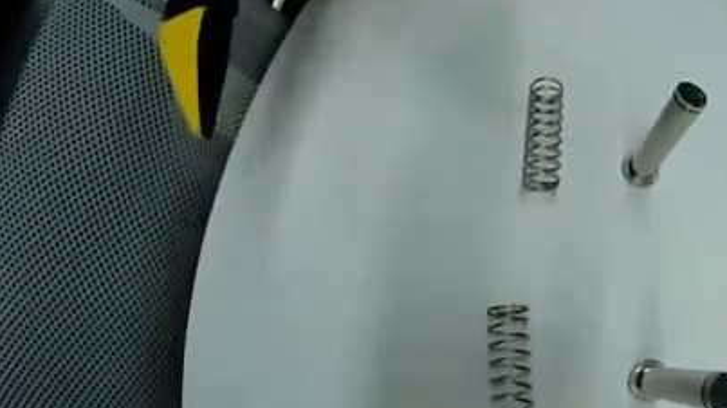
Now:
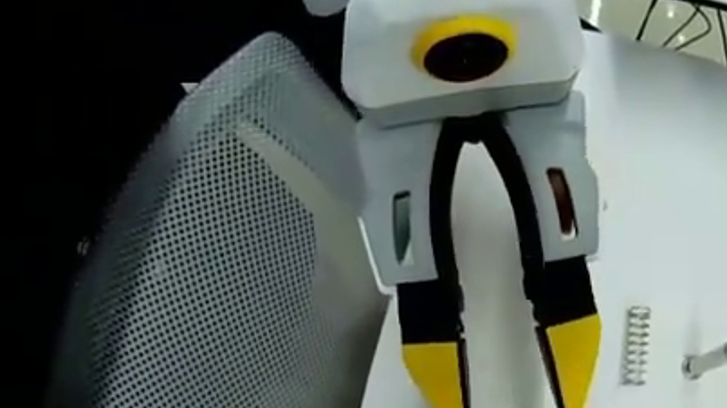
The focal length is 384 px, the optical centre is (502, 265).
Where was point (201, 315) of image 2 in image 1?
[36, 167]
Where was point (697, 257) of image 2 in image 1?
[634, 43]
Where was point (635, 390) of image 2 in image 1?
[547, 198]
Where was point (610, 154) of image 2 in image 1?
out of view
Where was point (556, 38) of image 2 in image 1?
out of view
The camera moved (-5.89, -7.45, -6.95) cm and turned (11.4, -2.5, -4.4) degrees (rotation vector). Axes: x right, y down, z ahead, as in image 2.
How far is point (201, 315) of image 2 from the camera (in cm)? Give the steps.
Same point in image 1: (36, 167)
Lens distortion: too large to triangulate
Depth ≈ 15.2 cm
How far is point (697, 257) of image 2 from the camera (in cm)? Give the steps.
Same point in image 1: (634, 43)
Lens distortion: too large to triangulate
Depth ≈ 26.7 cm
